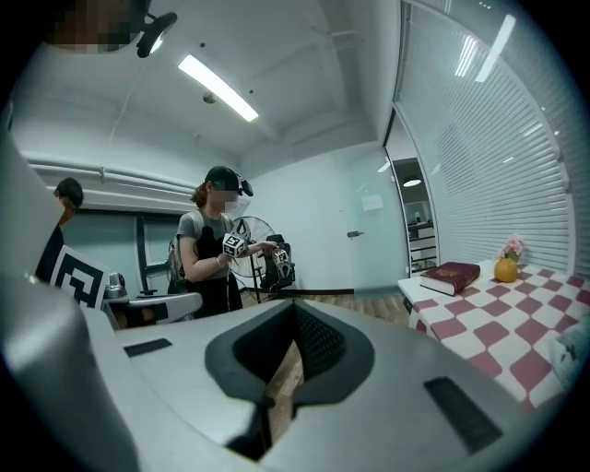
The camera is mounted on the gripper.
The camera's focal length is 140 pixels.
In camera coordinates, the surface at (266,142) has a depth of 2.785 meters.
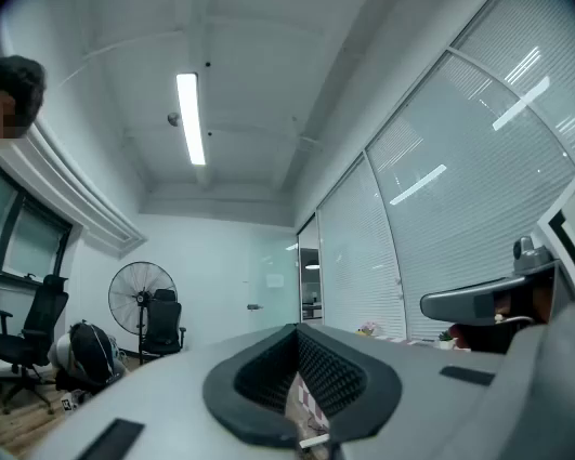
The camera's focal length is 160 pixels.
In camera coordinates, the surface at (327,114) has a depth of 2.054 meters.
